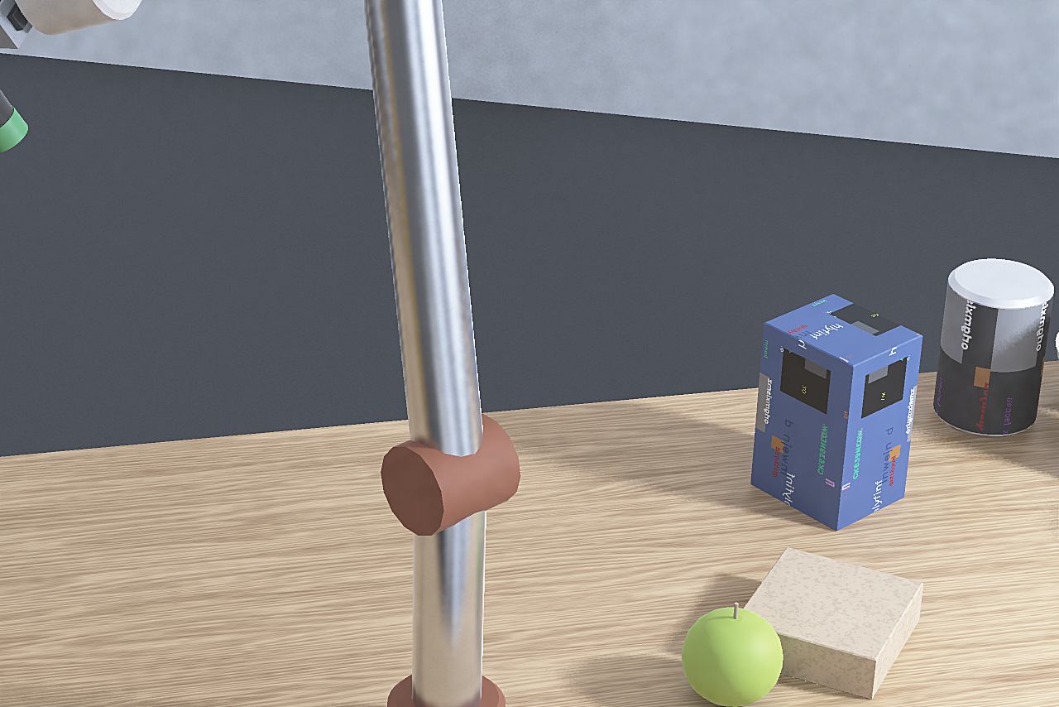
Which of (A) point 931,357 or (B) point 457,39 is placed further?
(B) point 457,39

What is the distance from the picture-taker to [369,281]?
3.90 metres

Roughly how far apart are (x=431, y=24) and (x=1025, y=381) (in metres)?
0.67

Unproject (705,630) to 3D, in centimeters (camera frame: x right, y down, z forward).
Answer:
(10.4, 16.3, 150.3)

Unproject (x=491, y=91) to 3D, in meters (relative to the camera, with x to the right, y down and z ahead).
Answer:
(-0.069, -0.467, 4.550)

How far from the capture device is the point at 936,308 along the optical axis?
388.3 centimetres

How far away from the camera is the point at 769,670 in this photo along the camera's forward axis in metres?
1.50

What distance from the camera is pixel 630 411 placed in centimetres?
183.7

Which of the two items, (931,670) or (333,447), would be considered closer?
(931,670)

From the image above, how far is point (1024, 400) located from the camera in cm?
180.7

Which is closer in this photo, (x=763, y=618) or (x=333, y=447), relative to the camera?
(x=763, y=618)

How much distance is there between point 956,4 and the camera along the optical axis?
4.32 meters

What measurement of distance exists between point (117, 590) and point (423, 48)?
0.49 metres

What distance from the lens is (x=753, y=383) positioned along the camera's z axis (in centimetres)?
365.3

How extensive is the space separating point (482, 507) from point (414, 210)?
0.574 ft

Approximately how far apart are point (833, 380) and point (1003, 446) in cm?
20.9

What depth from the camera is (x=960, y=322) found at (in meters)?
1.79
